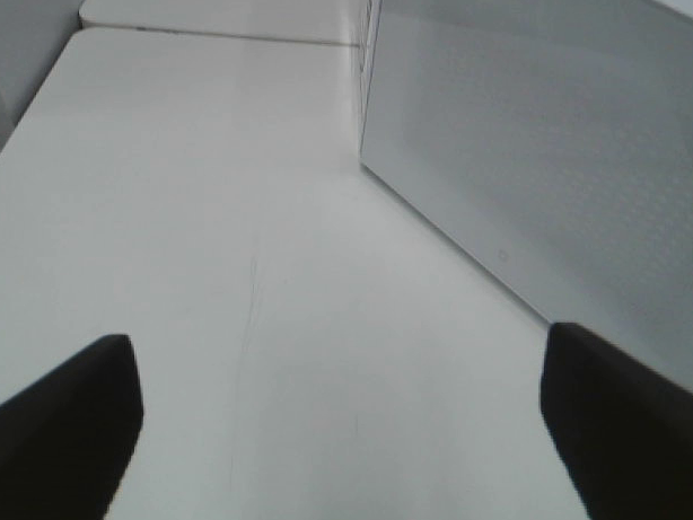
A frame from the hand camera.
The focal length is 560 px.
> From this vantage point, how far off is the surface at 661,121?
29 cm.
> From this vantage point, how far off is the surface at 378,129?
49 cm.
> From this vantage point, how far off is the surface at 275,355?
40 cm.
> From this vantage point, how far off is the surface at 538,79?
34 cm.
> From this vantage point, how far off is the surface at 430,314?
43 cm.
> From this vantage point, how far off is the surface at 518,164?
38 cm.
